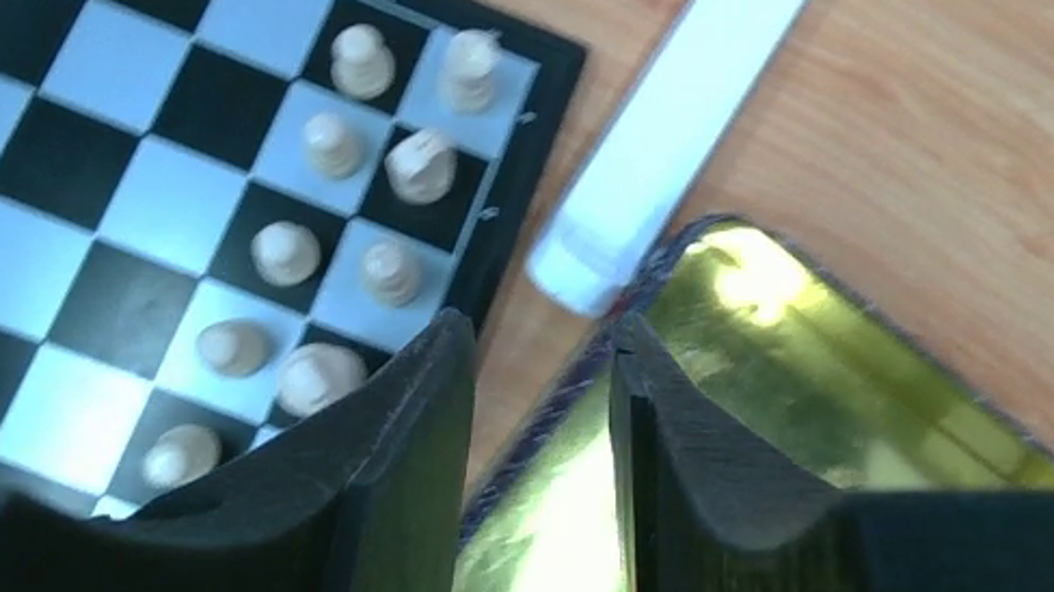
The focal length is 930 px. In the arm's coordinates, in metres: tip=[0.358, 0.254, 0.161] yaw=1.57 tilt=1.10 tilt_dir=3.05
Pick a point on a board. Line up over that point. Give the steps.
Board: pixel (3, 109)
Spot straight below the gripper: (486, 380)
Error right in the picture ~ -0.138 m
Error up in the picture ~ 0.073 m
Picture right, in the arm's axes = (cos(yaw), sin(yaw)) = (cos(1.57), sin(1.57)) = (0.001, 1.000)
Picture up, in the arm's axes = (-sin(yaw), cos(yaw)) = (-1.000, 0.001)
Move = error right * picture right + error up * picture up = -0.138 * (0.001, 1.000) + 0.073 * (-1.000, 0.001) = (-0.073, -0.138) m
Target = tip + move = (0.358, 0.254) + (-0.073, -0.138) = (0.285, 0.116) m
Length of the move = sqrt((-0.073)**2 + (-0.138)**2) = 0.156 m
Lined up before the move (within 0.02 m)? 0.156 >= 0.02, so no
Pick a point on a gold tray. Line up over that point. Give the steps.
Gold tray: pixel (778, 340)
Spot straight below the gripper: (486, 380)
Error right in the picture ~ 0.092 m
Error up in the picture ~ 0.013 m
Picture right, in the arm's axes = (cos(yaw), sin(yaw)) = (cos(1.57), sin(1.57)) = (0.001, 1.000)
Picture up, in the arm's axes = (-sin(yaw), cos(yaw)) = (-1.000, 0.001)
Move = error right * picture right + error up * picture up = 0.092 * (0.001, 1.000) + 0.013 * (-1.000, 0.001) = (-0.013, 0.092) m
Target = tip + move = (0.358, 0.254) + (-0.013, 0.092) = (0.345, 0.346) m
Length of the move = sqrt((-0.013)**2 + 0.092**2) = 0.093 m
Lined up before the move (within 0.02 m)? 0.093 >= 0.02, so no
